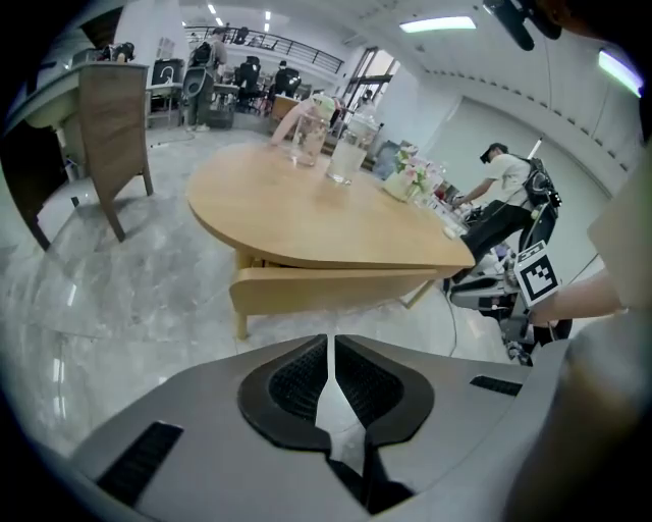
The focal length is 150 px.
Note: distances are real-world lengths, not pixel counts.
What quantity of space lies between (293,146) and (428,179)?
1.399ft

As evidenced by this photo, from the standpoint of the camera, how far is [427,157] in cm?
257.7

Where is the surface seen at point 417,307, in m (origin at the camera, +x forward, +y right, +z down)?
(0.872, 0.543, 0.300)

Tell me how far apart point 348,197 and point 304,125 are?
0.22 meters

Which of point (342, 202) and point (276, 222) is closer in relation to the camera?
point (276, 222)

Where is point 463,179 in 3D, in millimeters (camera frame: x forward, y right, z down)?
(2134, 2437, -1467)

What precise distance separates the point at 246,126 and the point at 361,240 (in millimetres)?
3520

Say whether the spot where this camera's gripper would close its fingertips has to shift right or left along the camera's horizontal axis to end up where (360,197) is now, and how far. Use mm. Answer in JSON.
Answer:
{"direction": "right", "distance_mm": 66}

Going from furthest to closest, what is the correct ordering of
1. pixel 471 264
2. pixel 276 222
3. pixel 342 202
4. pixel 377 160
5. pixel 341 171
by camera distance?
pixel 377 160
pixel 471 264
pixel 341 171
pixel 342 202
pixel 276 222

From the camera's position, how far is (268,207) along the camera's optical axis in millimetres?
204

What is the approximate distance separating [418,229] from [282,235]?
374 millimetres

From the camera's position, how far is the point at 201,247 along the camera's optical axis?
57.7 cm

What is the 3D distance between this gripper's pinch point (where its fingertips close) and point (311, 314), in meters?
0.52

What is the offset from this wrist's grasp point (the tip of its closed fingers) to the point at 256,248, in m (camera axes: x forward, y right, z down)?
(0.042, -0.085, -0.065)

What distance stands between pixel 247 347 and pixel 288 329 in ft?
0.51

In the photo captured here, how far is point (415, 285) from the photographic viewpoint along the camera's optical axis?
1.134ft

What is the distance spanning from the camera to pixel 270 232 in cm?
17.4

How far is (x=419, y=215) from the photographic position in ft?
1.68

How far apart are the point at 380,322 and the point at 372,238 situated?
583 millimetres

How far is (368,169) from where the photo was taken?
3.12 m

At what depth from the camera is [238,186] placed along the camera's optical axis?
0.21 m

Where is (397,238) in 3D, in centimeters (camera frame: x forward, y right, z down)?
(29.9, 13.7, -4.4)

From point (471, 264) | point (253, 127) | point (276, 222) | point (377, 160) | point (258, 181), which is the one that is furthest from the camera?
point (377, 160)

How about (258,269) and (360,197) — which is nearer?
(258,269)

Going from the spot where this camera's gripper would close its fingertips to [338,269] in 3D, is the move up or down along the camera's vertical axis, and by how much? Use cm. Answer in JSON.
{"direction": "up", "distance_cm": 4.0}

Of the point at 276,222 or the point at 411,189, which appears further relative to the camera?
the point at 411,189

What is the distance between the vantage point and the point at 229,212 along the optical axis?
0.553 feet
